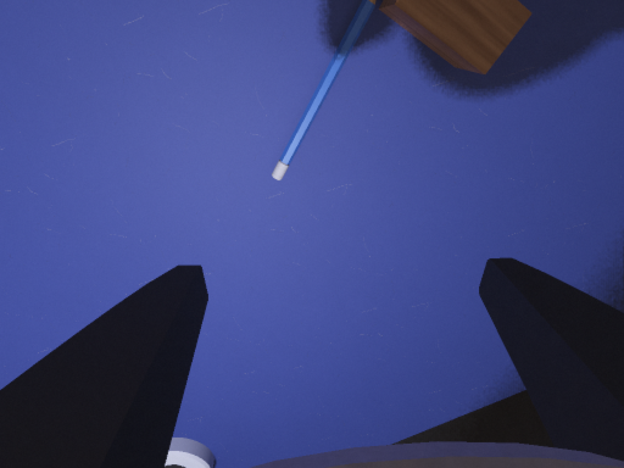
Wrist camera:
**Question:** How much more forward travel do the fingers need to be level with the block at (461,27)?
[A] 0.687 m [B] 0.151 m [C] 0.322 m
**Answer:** [B] 0.151 m

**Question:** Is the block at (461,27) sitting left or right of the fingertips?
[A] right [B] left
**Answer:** [A] right

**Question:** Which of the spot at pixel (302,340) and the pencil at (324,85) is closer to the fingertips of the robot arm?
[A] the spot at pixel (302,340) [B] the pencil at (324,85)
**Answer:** [B] the pencil at (324,85)

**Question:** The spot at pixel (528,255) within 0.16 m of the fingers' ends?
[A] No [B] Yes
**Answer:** [A] No

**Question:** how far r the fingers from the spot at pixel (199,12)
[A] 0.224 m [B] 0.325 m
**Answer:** [A] 0.224 m

